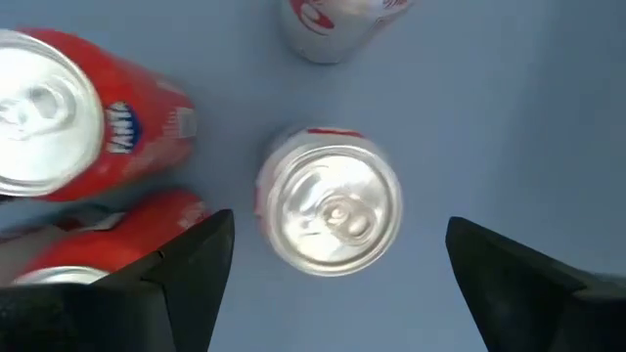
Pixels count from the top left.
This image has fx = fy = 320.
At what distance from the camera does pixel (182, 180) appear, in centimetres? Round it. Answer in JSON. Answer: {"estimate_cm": 22}
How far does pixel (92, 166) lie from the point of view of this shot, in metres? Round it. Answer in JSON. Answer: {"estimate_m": 0.10}
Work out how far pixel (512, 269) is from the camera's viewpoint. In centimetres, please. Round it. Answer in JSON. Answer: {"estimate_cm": 8}
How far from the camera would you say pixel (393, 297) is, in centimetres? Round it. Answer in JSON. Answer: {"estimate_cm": 26}
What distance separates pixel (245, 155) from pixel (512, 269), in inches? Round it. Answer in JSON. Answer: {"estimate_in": 7}
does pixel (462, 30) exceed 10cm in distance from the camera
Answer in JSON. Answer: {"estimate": true}
